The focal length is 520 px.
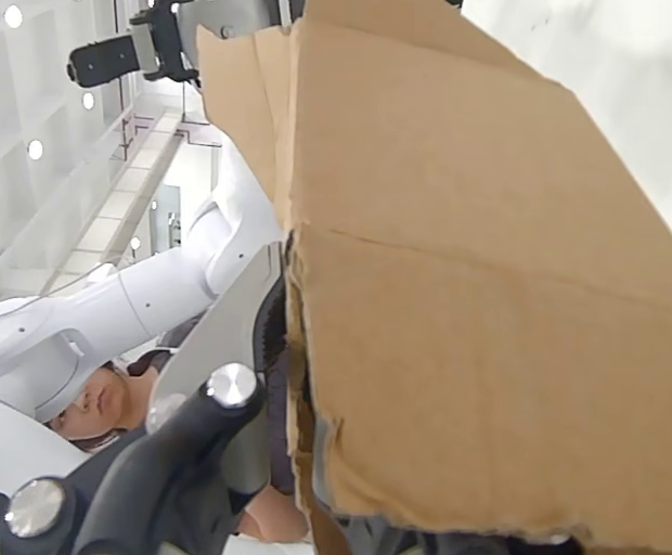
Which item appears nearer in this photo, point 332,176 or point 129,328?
point 332,176

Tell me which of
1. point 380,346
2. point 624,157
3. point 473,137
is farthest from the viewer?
point 624,157

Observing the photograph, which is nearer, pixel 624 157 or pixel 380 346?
pixel 380 346

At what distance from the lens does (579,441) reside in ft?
0.255

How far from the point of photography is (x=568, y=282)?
0.309 feet

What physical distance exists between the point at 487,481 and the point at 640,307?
0.160ft

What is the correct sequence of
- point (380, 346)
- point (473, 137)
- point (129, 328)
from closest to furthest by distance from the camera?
point (380, 346) < point (473, 137) < point (129, 328)

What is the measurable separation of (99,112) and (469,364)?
309.34 inches

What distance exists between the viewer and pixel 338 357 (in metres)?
0.074

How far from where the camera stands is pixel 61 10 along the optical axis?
18.858 ft

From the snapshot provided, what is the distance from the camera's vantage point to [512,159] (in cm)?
11.0

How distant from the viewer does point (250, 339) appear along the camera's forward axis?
96mm

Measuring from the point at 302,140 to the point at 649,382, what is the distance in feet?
0.240

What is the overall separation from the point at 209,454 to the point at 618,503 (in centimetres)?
5.9

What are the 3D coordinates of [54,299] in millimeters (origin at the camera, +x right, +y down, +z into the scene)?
(-325, 25, 576)

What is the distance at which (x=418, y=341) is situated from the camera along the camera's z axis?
0.078 m

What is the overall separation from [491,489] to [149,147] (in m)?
7.552

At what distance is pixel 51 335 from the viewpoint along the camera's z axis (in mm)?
559

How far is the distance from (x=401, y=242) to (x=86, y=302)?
57.7cm

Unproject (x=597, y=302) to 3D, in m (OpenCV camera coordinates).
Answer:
(0.046, 0.004, 0.093)

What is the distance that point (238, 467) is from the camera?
0.272ft

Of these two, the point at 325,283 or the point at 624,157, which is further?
the point at 624,157

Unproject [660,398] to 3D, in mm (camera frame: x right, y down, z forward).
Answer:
(53, 20, 86)
